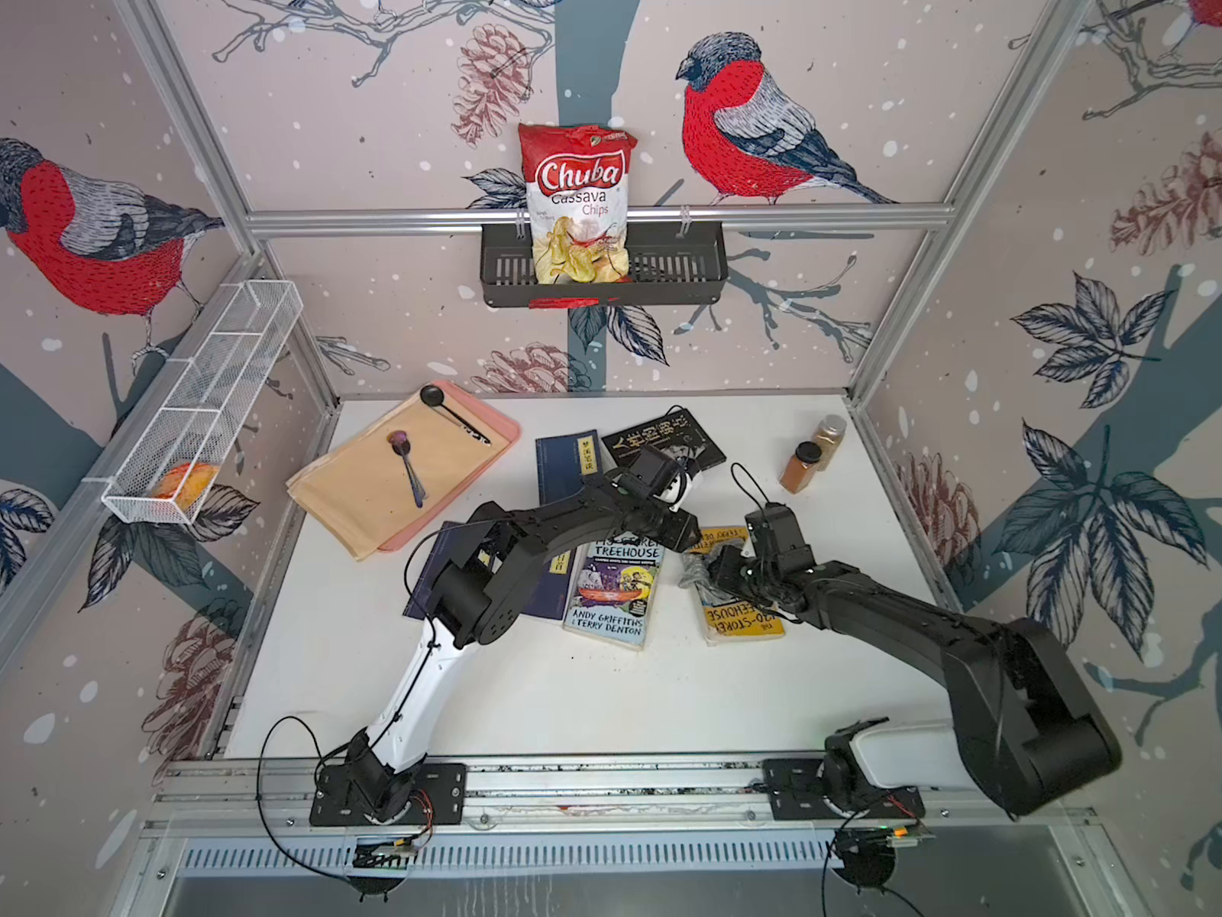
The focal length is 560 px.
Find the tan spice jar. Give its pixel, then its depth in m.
(828, 433), 1.030 m
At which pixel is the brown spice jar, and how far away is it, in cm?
(799, 470), 101.7 cm
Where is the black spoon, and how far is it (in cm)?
(432, 396), 121.4 cm
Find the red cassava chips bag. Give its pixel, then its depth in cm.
(581, 204), 83.1 cm
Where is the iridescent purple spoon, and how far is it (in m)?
(400, 442), 1.136 m
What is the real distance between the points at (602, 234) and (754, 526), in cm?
49.1
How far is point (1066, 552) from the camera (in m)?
0.768
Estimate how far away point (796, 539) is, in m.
0.721
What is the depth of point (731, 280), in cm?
109.8
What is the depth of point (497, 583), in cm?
57.3
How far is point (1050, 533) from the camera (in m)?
0.792
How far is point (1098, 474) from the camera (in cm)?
71.8
